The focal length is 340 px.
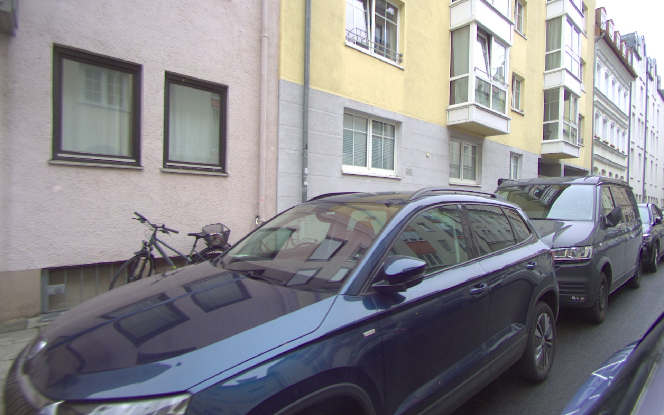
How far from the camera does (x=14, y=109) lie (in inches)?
148

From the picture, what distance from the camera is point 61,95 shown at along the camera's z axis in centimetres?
430

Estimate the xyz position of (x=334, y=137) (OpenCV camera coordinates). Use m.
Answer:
(0.15, -1.25, 6.71)

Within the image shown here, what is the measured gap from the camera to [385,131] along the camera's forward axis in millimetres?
7968

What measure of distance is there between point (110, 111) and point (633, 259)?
8324 millimetres

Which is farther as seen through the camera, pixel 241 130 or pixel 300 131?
pixel 300 131

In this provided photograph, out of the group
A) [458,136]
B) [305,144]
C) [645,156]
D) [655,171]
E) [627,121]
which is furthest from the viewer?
[655,171]

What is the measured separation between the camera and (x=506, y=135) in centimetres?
1163

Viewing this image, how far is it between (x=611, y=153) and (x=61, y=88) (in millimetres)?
27033

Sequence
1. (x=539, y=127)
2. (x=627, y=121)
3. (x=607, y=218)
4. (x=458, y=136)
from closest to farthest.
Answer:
(x=607, y=218) < (x=458, y=136) < (x=539, y=127) < (x=627, y=121)

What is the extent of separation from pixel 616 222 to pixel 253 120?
567 centimetres

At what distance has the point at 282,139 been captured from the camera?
596 centimetres

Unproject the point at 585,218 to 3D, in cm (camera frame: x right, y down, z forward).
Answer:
(356, 19, 474)

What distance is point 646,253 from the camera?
22.2 ft

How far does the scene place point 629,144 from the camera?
24.9m

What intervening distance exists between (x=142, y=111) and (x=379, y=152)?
16.1ft

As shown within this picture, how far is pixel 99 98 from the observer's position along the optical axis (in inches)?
181

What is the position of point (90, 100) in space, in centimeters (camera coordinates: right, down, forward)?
(-313, -130, 453)

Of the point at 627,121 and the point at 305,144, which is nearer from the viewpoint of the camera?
the point at 305,144

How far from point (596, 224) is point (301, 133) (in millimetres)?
4589

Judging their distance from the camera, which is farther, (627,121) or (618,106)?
(627,121)

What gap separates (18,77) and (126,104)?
1.17 metres

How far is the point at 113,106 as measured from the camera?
474 centimetres
